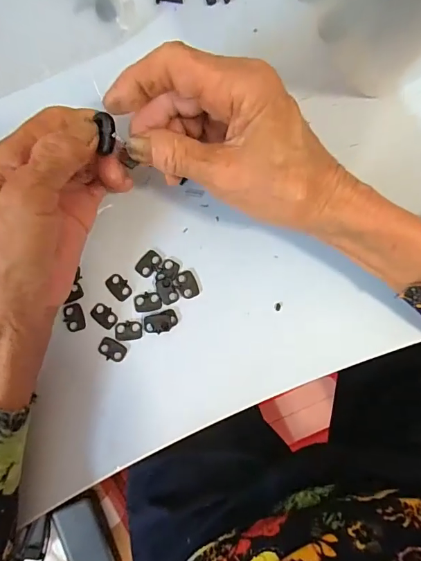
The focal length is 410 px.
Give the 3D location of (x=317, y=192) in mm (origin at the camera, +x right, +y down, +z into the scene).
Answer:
(54, -44, 204)

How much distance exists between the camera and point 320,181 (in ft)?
0.670

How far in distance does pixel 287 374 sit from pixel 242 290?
0.206ft

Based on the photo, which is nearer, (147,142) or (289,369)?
(147,142)

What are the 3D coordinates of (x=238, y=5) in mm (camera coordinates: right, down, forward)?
(20, -195, 287)

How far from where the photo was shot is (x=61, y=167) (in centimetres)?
20.5

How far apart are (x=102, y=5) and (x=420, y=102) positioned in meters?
0.227

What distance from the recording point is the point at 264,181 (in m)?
0.199

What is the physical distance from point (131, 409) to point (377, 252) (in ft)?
0.606

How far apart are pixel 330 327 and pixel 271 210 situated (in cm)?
10.4

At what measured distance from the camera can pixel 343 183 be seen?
8.21 inches

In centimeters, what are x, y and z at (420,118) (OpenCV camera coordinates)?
(14.2, -11.0, 27.4)

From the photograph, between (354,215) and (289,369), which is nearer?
(354,215)

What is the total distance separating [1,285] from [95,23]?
208 mm

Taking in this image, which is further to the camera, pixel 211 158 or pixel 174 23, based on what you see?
pixel 174 23

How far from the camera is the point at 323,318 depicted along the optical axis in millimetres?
271

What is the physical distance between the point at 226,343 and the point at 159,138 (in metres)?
0.138

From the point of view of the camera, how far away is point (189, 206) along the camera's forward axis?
27.9cm

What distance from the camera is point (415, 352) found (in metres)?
0.407

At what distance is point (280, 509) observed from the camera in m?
0.364

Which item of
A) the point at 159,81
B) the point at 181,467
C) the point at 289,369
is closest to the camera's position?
the point at 159,81

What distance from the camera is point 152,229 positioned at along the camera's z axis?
0.281m

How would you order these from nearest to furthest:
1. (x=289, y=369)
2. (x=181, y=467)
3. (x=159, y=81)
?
(x=159, y=81)
(x=289, y=369)
(x=181, y=467)
